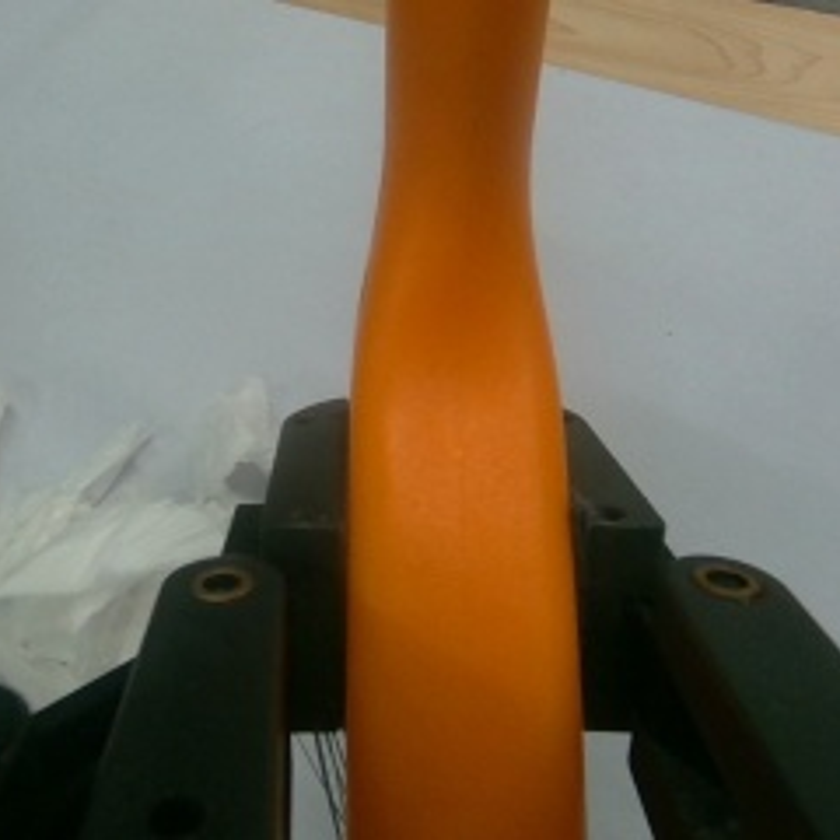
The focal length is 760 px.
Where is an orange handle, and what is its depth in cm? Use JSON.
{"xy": [460, 656], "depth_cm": 7.1}
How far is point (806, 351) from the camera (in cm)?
20.7
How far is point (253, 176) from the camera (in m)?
0.294
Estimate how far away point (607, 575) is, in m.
0.078
